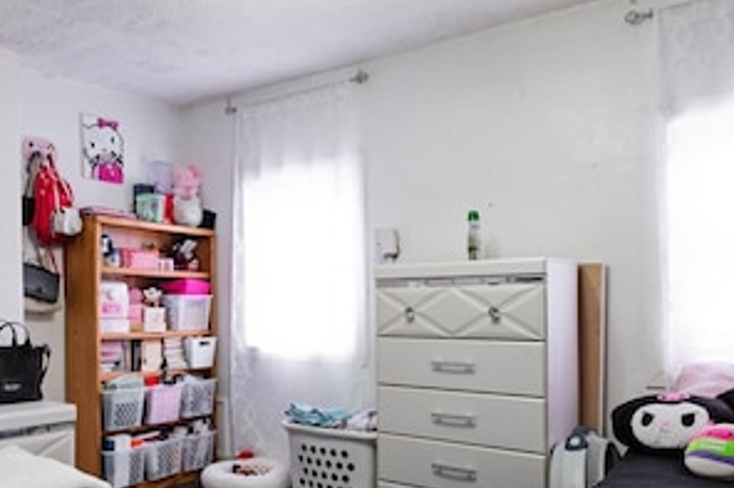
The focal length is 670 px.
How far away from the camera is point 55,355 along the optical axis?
3.42m

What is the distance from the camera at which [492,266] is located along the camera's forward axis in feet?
9.31

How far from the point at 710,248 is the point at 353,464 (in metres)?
1.70

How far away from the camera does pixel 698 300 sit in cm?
285

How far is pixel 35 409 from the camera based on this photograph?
2528 mm

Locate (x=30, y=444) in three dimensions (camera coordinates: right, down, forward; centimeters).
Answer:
(-136, 81, 243)

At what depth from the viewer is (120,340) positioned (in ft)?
11.7

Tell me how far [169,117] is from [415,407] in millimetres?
2539

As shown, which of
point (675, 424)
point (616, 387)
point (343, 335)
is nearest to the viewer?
point (675, 424)

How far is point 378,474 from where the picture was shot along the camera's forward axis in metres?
2.99

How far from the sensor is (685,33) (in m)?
2.98

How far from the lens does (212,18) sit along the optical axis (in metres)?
3.00

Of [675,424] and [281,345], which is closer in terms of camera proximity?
[675,424]

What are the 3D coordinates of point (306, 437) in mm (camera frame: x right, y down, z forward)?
(-319, 965, 3219)

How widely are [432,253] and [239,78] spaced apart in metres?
1.50

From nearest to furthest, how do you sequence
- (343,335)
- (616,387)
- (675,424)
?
(675,424)
(616,387)
(343,335)

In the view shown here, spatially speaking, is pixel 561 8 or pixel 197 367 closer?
pixel 561 8

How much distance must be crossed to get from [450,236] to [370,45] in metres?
1.03

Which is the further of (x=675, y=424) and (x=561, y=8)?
(x=561, y=8)

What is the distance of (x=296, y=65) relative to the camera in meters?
3.72

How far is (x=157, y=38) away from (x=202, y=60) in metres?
0.36

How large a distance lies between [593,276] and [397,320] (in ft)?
2.75

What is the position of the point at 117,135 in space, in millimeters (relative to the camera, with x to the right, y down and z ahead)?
(-1513, -647, 3880)
